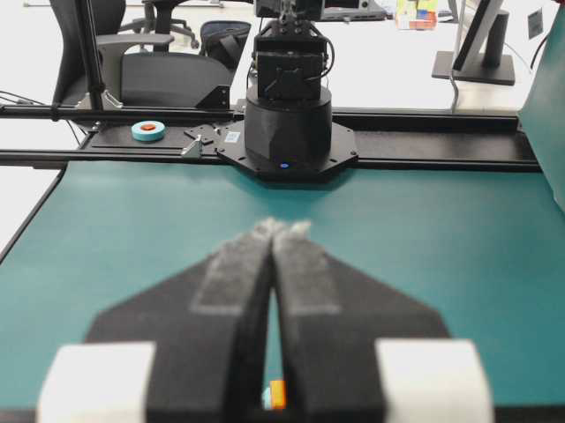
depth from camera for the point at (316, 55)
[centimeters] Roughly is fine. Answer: 70
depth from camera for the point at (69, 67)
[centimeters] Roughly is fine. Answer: 152
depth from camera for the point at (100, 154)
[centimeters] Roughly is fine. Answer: 81
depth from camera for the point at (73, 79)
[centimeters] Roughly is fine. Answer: 154
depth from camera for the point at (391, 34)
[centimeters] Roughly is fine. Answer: 145
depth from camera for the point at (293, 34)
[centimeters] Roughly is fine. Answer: 69
